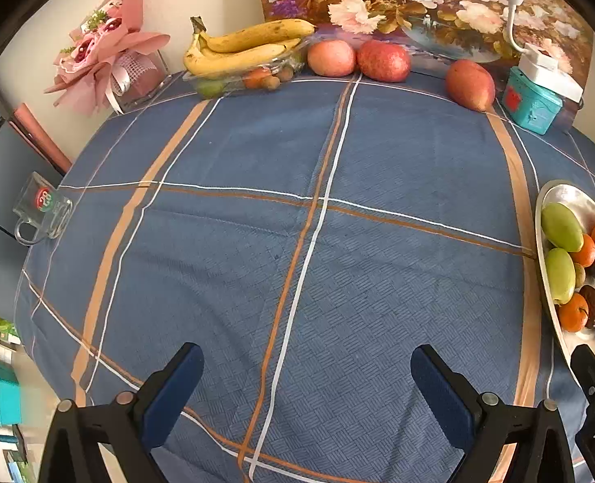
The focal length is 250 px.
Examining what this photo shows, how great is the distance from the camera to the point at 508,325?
0.446ft

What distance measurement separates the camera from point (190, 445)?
0.13 m

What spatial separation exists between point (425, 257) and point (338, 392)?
11.9 centimetres

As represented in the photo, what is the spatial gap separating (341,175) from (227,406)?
0.21 meters

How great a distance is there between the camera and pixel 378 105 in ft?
0.87

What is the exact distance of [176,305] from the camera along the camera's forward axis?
0.622 feet

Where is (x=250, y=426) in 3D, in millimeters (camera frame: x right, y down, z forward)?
(-34, 127, 137)

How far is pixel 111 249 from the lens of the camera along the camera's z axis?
0.776 ft

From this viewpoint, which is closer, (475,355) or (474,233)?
(475,355)

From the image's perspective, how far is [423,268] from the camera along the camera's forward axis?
0.17 metres

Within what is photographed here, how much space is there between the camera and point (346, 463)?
115mm

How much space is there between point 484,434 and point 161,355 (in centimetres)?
21.8

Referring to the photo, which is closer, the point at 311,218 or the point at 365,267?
the point at 365,267

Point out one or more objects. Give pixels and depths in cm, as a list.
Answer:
- blue checked tablecloth (259, 228): 20.9 cm

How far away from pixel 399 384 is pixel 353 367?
35 millimetres

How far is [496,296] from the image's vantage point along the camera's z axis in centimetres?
14.9

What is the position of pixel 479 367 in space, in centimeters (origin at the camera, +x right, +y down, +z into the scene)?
(13.3, 8.7, 12.8)

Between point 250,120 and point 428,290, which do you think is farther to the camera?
point 250,120
